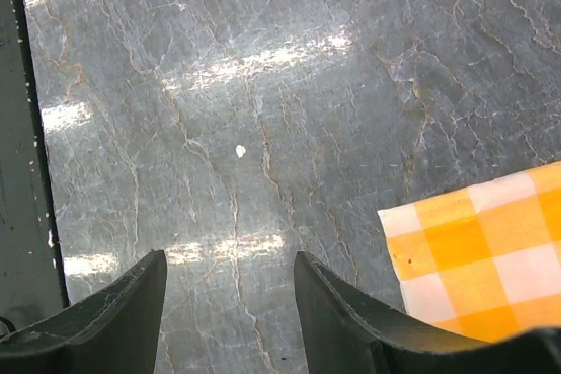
the cloth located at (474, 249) z distance from camera: 20 centimeters
the cloth side relative to gripper (left/right): Right
